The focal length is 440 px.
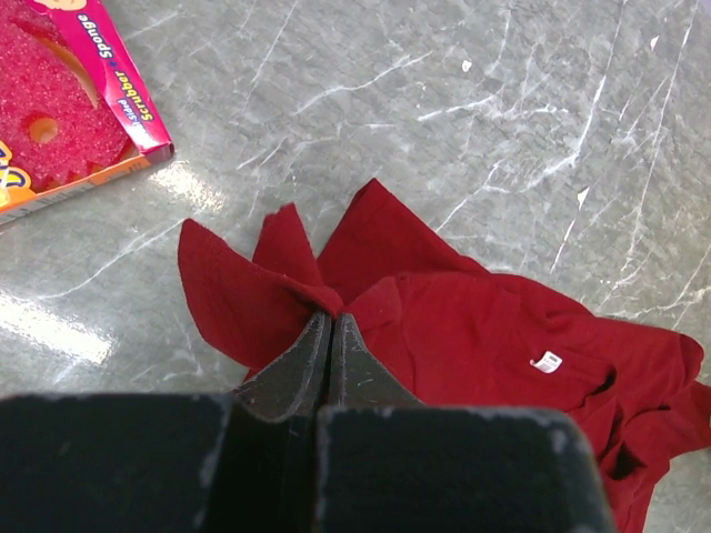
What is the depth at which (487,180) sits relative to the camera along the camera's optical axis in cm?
37.9

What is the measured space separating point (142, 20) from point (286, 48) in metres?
0.09

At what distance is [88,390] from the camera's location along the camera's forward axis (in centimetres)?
26.7

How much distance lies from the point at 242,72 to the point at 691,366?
544 millimetres

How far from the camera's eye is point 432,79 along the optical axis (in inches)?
13.82

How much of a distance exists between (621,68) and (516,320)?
28.9cm

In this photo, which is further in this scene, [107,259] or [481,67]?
[481,67]

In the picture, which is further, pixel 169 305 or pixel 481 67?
pixel 481 67

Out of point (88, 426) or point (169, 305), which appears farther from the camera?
point (169, 305)

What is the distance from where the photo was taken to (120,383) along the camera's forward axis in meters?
0.27

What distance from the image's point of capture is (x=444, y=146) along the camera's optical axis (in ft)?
1.18

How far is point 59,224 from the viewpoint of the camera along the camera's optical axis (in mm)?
256

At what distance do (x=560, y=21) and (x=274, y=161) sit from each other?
0.31m

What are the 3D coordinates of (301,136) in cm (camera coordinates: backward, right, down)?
(-31.1, -3.7, -9.5)

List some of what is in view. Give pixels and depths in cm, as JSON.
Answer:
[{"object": "pink packet", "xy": [68, 112], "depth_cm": 22.1}, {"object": "clothing", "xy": [467, 322], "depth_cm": 36.7}]

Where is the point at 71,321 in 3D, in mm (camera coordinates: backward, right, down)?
(-261, -171, 32)

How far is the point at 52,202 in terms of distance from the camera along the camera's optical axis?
0.787ft

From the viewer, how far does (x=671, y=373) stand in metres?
0.47
